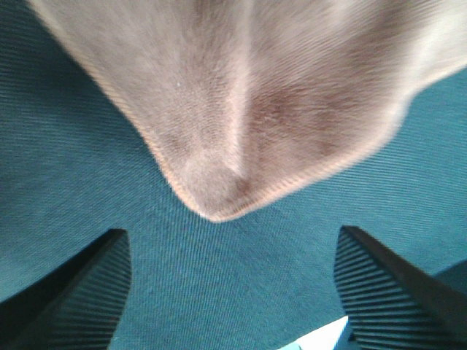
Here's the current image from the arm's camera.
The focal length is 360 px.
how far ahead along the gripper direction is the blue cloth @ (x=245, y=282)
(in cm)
The blue cloth @ (x=245, y=282): 10 centimetres.

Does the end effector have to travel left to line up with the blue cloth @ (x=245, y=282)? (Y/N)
N

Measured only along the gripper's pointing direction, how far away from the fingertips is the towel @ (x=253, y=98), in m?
Roughly 0.06 metres.

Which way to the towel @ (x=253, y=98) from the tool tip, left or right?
Right, as far as I can tell.

